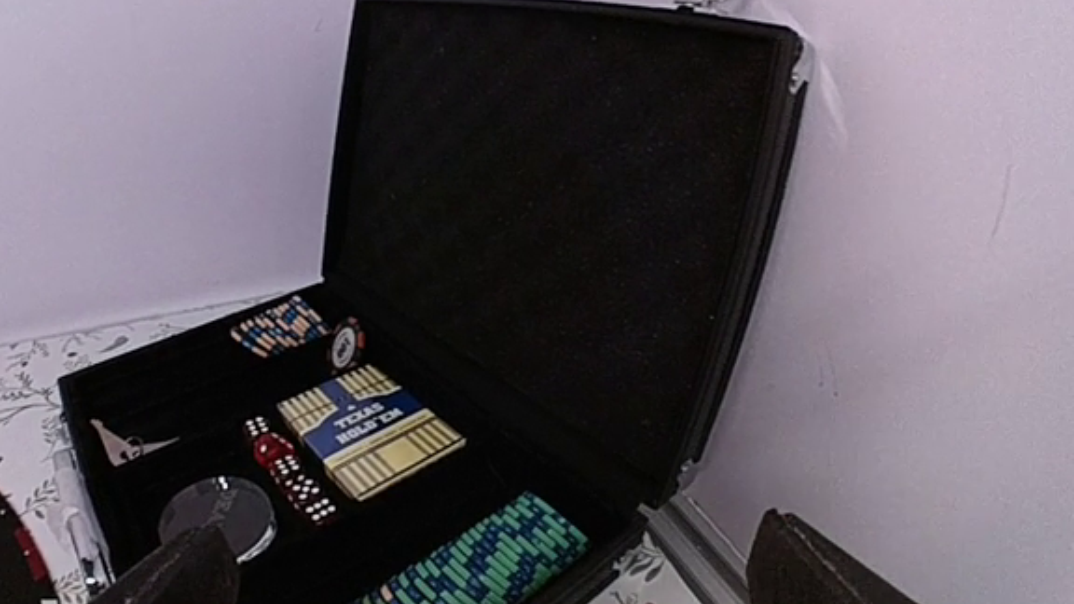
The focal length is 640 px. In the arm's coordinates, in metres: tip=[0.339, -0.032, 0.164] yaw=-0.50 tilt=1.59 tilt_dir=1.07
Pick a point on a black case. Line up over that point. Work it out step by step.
Black case: pixel (562, 170)
Spot straight below the gripper: below the picture
Error right in the picture ≈ 0.037 m
Error up in the picture ≈ 0.215 m
Picture right, in the arm's axes = (cos(yaw), sin(yaw)) = (cos(-0.50), sin(-0.50)) = (0.878, -0.479)
Picture up, in the arm's axes = (-sin(yaw), cos(yaw)) = (0.479, 0.878)
Move = error right × picture right + error up × picture up = 0.037 × (0.878, -0.479) + 0.215 × (0.479, 0.878) = (0.135, 0.171) m
Target = tip + move = (0.339, -0.032) + (0.135, 0.171) = (0.474, 0.139) m
Length of the move = √(0.135² + 0.171²) = 0.218 m
Lined up before the move (within 0.02 m)? 0.218 ≥ 0.02, so no
